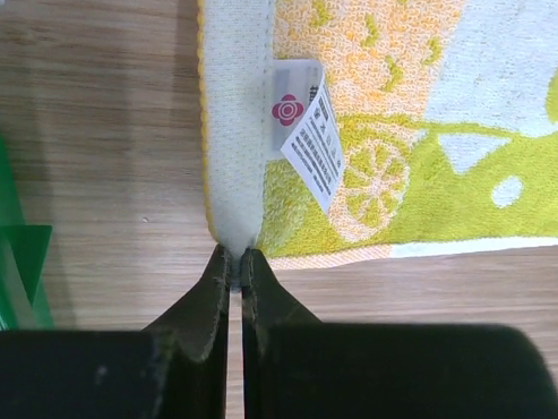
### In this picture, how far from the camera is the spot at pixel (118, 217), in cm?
15.6 cm.

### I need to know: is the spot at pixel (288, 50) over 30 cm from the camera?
no

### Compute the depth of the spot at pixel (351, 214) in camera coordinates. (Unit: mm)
Approximately 176 mm.

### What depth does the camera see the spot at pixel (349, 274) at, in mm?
204 mm or so.

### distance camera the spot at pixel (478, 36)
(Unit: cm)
Depth: 13.8 cm.

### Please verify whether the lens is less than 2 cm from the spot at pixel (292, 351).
no

